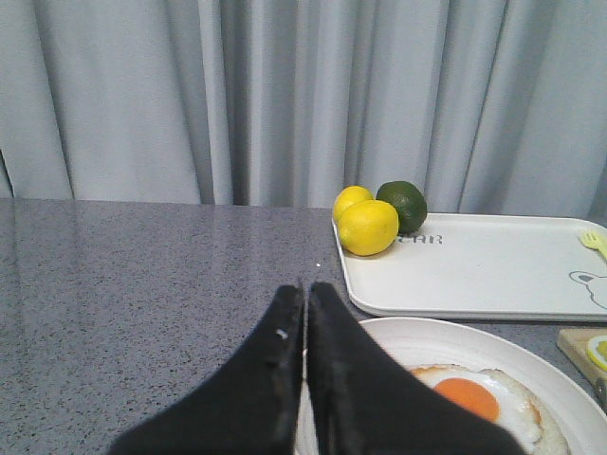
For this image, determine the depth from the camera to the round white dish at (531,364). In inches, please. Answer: 13.4
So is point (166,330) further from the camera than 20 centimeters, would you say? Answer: Yes.
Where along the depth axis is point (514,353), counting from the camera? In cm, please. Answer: 35.1
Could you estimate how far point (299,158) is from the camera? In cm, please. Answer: 74.6
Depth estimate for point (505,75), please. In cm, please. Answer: 67.2
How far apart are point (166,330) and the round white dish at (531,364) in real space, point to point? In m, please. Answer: 0.291
